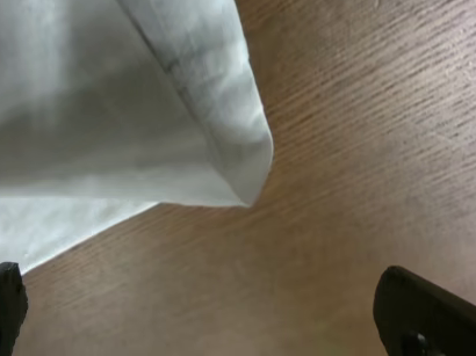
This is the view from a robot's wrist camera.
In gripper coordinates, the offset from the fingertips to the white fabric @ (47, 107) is 4.8 cm to the left, 3.4 cm up and 3.9 cm forward.
